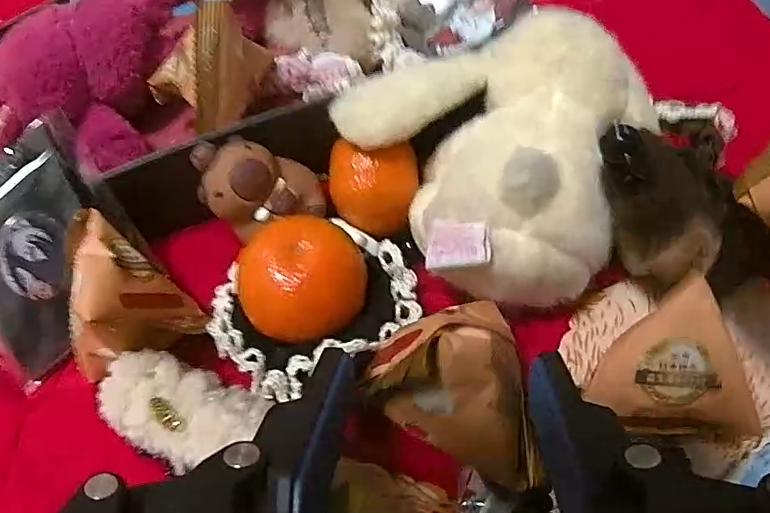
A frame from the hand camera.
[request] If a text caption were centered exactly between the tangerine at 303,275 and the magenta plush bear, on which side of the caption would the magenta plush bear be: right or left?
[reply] Left
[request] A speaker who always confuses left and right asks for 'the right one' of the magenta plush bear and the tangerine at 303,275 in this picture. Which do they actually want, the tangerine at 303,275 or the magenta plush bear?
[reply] The magenta plush bear
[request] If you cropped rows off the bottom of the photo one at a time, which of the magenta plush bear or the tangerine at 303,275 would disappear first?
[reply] The tangerine
